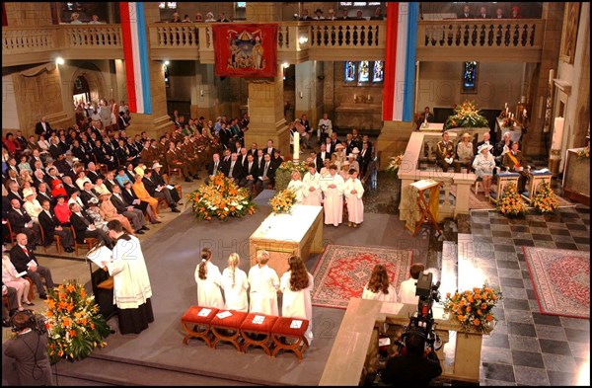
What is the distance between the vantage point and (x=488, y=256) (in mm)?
9633

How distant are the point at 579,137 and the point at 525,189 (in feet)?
6.23

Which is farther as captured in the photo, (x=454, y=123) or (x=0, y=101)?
(x=454, y=123)

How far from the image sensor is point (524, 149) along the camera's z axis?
1722 centimetres

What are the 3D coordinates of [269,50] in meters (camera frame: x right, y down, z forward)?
(-0.76, -4.16, 16.80)

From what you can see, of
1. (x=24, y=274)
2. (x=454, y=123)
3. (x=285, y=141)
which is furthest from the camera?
(x=285, y=141)

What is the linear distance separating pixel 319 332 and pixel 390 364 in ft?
8.88

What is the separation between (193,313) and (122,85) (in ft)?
65.2

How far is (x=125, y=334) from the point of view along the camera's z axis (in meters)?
8.23

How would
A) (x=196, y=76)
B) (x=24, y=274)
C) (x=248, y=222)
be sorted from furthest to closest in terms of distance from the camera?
(x=196, y=76), (x=248, y=222), (x=24, y=274)

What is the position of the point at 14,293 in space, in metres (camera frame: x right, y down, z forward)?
(-4.34, 1.54, 8.91)

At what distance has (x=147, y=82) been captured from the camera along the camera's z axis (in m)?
19.2

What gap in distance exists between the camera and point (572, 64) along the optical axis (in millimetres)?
13727

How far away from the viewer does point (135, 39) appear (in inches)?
737

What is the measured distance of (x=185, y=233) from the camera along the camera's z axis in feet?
39.4

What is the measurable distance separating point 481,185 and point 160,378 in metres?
8.73

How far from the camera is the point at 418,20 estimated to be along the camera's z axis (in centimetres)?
1683

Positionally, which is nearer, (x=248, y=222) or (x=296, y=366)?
(x=296, y=366)

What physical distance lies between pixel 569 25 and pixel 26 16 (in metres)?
16.6

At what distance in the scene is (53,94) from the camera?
21375mm

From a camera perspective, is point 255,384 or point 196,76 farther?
point 196,76

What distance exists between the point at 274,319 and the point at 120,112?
17323 millimetres

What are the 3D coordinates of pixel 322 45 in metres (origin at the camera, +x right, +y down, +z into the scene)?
(0.80, -4.53, 17.67)
